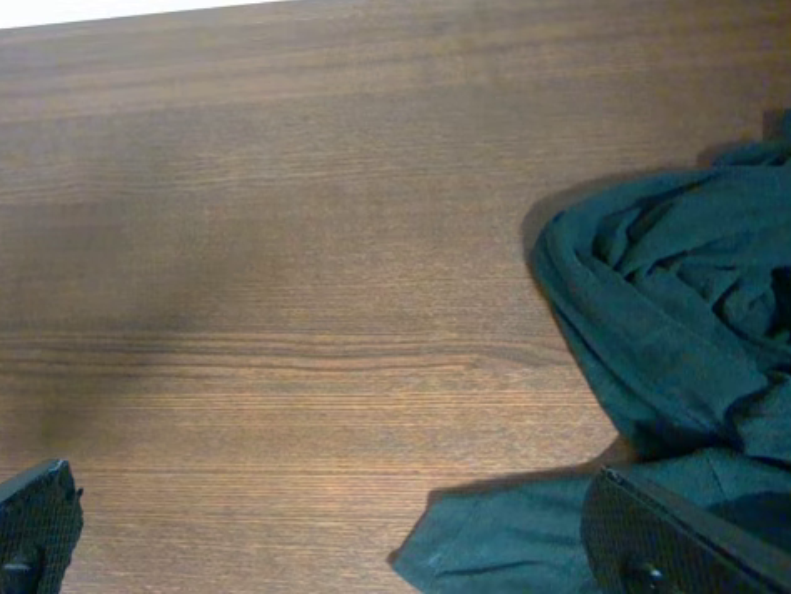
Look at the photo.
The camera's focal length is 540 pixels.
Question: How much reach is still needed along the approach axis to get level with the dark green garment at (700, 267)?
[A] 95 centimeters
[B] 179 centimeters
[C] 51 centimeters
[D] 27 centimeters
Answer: D

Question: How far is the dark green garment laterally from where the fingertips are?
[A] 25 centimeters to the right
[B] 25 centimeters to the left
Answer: A

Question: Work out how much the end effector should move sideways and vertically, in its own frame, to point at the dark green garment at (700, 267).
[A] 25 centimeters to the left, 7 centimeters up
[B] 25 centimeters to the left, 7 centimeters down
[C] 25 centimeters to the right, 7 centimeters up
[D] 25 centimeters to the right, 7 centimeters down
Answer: D

